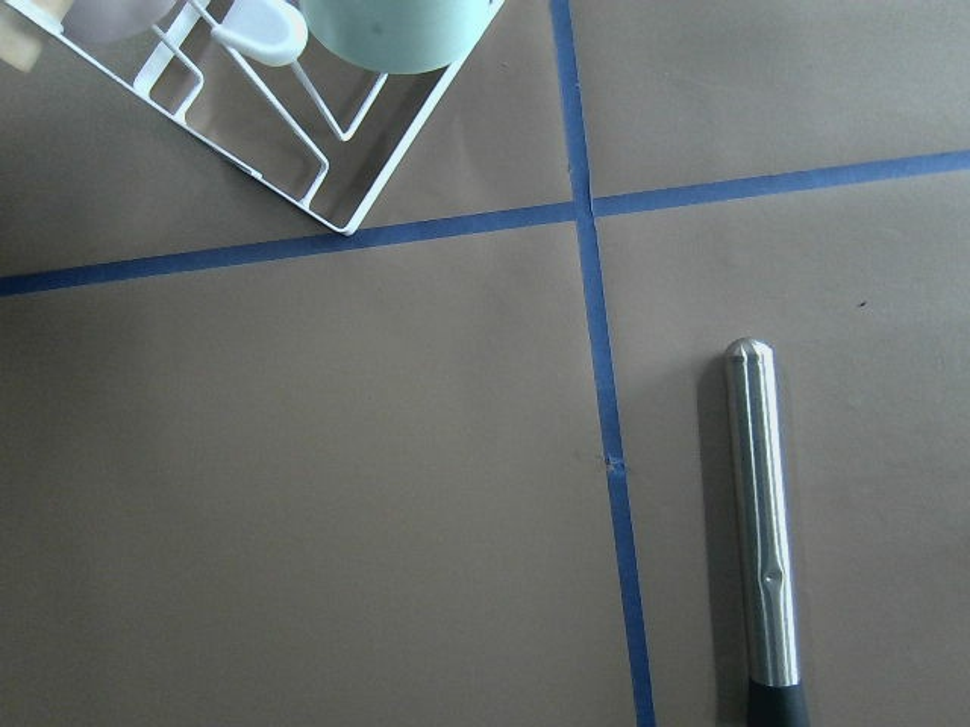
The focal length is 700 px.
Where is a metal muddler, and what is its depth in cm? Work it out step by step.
Location: (776, 697)
Edges: (740, 534), (787, 531)
Size in pixels = √((787 − 740)² + (534 − 531)²) = 47 px
Actual size ≈ 2.2 cm
Distance from the camera = focal length × actual size / size in pixels = 700 × 2.2 / 47 = 32.8 cm
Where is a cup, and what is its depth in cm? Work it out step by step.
Location: (388, 37)
Edges: (316, 37), (479, 37)
Size in pixels = 479 − 316 = 163 px
Actual size ≈ 6.3 cm
Distance from the camera = focal length × actual size / size in pixels = 700 × 6.3 / 163 = 27.1 cm
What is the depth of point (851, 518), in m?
0.367
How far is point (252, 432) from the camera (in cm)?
37.1
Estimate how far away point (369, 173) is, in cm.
36.4
